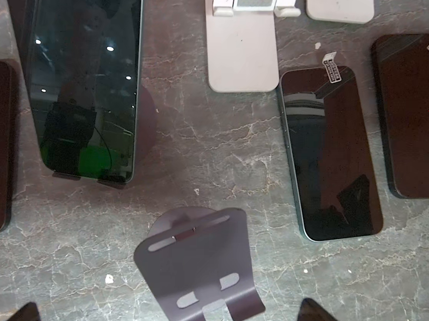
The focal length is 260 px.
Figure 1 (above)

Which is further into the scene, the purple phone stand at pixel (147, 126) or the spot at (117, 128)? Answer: the purple phone stand at pixel (147, 126)
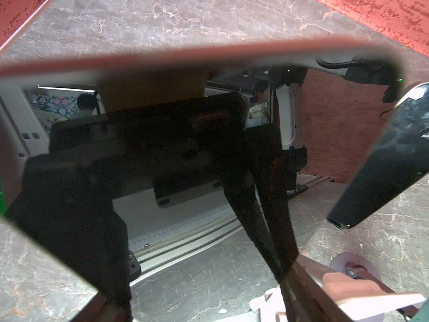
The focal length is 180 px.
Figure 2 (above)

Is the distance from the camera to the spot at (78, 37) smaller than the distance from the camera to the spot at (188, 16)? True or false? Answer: true
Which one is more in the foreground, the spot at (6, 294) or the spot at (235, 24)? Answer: the spot at (6, 294)
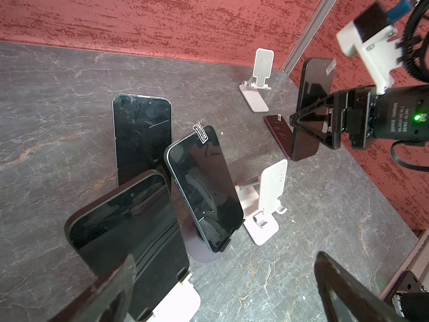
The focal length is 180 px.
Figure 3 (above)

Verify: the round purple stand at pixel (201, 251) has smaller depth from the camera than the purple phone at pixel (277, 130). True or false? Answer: true
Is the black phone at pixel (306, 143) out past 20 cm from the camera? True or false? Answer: true
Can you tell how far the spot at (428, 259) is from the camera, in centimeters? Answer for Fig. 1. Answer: 26.2 cm
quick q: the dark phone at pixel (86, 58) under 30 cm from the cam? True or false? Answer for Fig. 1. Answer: true
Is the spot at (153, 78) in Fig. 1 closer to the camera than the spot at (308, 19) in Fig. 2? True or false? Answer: true
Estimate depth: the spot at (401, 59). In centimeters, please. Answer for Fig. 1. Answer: 28.4 cm
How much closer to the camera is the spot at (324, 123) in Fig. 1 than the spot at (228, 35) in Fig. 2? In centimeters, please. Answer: 5.4 cm
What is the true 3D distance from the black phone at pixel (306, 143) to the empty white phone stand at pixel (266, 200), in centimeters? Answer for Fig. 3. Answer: 11.4 cm
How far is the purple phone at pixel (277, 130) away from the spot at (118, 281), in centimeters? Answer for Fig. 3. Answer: 50.6 cm
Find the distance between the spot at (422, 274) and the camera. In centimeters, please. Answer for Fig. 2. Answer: 26.5 cm
